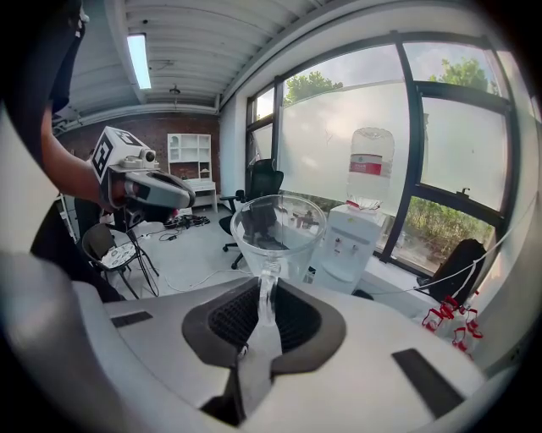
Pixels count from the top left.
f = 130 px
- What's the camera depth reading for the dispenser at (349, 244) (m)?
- 0.70 m.
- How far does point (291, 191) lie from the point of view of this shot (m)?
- 1.89 m.
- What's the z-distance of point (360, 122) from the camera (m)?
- 0.96 m.
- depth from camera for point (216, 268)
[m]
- 1.31 m.
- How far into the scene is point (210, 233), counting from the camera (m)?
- 2.03 m.
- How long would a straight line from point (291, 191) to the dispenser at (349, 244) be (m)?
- 1.31 m.
